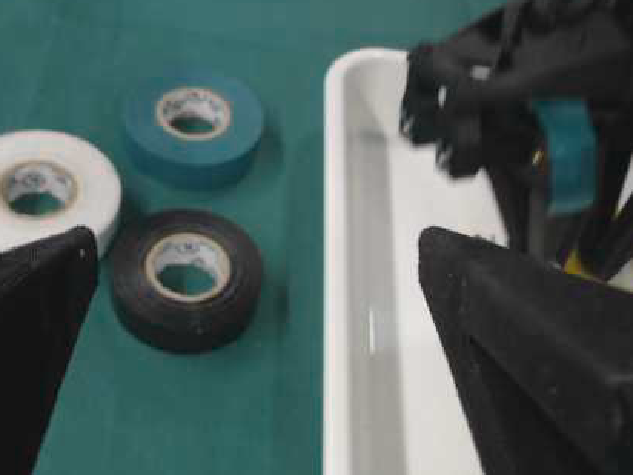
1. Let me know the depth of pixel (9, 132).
17.7 inches.
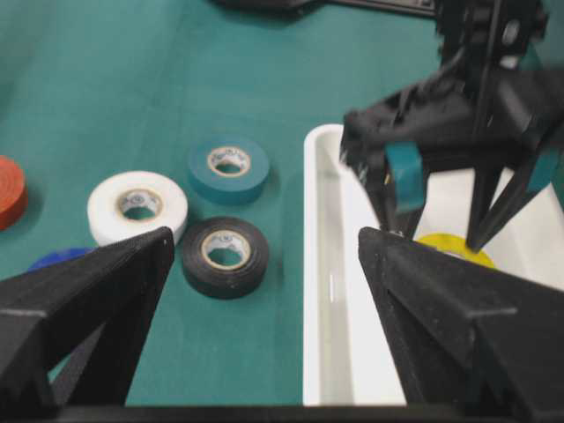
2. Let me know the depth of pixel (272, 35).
25.7 inches.
